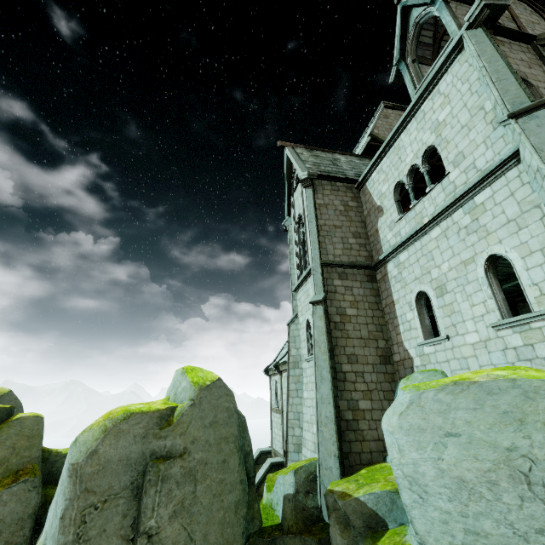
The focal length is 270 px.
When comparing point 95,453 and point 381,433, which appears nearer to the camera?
point 95,453

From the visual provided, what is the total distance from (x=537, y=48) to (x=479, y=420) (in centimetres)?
1295

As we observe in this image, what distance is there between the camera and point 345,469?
31.7ft

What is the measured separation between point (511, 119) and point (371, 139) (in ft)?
43.0

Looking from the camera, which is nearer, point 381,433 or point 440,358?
point 440,358

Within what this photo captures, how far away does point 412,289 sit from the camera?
11.2 m

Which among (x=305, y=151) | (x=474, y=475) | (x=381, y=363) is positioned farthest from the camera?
(x=305, y=151)

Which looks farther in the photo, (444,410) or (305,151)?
(305,151)

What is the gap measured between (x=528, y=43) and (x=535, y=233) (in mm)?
8454

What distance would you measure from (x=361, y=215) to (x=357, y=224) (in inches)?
27.9

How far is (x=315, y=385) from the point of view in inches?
428

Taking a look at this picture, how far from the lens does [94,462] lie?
5.66 meters

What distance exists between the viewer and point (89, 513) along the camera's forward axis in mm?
5355

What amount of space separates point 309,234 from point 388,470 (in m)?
10.1

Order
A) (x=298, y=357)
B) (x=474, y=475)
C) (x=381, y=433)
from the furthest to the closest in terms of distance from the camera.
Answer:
(x=298, y=357) → (x=381, y=433) → (x=474, y=475)

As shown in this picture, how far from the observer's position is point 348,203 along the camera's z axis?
15.5 metres

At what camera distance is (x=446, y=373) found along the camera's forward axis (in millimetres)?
9312

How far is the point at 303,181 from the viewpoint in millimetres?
15305

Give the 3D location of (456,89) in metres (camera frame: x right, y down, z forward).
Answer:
(6.51, -6.45, 9.62)

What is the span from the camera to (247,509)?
7.09m

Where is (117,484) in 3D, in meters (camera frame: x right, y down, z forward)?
(-3.31, 4.52, 5.80)

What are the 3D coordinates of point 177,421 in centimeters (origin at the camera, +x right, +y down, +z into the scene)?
(-242, 380, 694)

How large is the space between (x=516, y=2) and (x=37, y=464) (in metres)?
24.7
